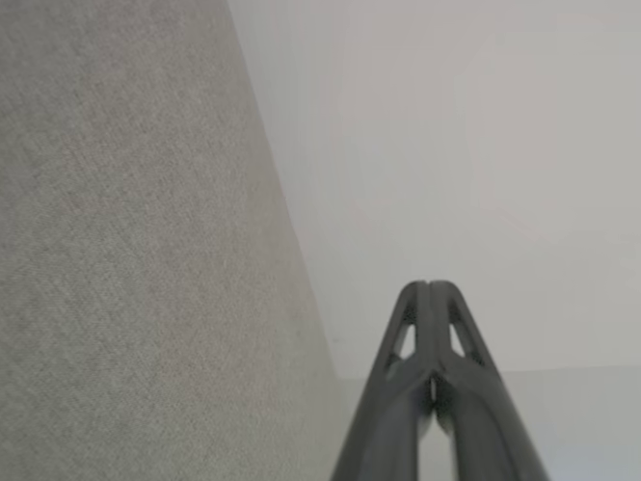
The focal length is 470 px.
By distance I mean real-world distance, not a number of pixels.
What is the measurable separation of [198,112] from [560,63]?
40.8cm

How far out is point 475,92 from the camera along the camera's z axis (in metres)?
0.542

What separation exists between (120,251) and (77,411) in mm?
67

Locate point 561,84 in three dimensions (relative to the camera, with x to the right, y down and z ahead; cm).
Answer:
(27.8, -18.4, 50.4)

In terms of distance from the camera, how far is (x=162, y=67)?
277 mm

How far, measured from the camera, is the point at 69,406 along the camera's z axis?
20.4cm

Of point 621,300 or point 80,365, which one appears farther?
point 621,300

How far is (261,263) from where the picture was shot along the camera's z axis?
0.388m

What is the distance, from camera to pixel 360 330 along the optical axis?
2.773 feet

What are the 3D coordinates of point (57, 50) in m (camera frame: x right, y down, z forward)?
(-0.101, -0.075, 0.207)

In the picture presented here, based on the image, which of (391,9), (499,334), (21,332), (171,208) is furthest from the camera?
(499,334)

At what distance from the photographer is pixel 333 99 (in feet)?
1.973

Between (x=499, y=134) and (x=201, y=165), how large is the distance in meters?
0.398

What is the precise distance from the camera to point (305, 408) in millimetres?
471

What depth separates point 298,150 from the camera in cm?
65.7

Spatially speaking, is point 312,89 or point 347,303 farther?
point 347,303

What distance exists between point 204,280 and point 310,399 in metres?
0.243

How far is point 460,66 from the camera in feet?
1.745

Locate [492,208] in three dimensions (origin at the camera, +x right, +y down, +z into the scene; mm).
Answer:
(236, -44, 629)

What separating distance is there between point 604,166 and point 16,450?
605mm

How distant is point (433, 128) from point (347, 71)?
0.126 m

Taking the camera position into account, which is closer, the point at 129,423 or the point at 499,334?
the point at 129,423

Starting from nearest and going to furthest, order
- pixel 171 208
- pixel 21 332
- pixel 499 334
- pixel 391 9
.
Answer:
pixel 21 332, pixel 171 208, pixel 391 9, pixel 499 334
